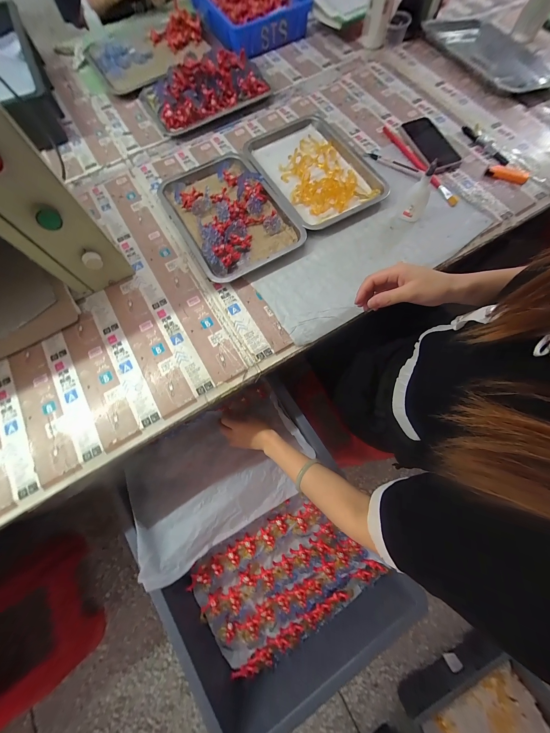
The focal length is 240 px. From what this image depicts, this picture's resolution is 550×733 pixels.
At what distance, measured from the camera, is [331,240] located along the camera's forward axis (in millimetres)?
480

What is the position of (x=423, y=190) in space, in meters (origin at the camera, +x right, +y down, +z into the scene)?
(0.274, -0.325, 0.436)

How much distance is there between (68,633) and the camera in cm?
81.5

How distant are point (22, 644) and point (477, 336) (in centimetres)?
141.0

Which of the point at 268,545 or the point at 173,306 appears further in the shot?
the point at 268,545

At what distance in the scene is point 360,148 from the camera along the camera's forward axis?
1.851 feet

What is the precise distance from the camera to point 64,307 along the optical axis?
1.426 ft

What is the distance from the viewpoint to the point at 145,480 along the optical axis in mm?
535

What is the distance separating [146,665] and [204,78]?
189.5 cm

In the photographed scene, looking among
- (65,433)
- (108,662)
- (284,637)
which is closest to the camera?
(65,433)

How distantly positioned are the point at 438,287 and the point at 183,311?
401 mm

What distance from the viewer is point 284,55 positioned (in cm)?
68.9

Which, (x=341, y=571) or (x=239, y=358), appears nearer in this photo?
(x=239, y=358)

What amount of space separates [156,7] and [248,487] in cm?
152.1

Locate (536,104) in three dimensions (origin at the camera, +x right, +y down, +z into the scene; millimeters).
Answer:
(666, -669, 601)

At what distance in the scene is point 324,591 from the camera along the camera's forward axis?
19.71 inches

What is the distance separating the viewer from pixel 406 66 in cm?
64.4

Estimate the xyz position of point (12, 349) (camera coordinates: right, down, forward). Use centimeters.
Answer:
(-46.0, -3.1, 41.4)

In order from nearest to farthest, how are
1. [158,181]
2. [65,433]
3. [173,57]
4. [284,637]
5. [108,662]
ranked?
[65,433] < [284,637] < [158,181] < [173,57] < [108,662]

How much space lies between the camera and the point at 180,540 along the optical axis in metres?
0.473

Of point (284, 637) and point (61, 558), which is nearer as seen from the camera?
point (284, 637)

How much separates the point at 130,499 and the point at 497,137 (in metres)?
1.174

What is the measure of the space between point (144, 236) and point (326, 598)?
2.818 ft
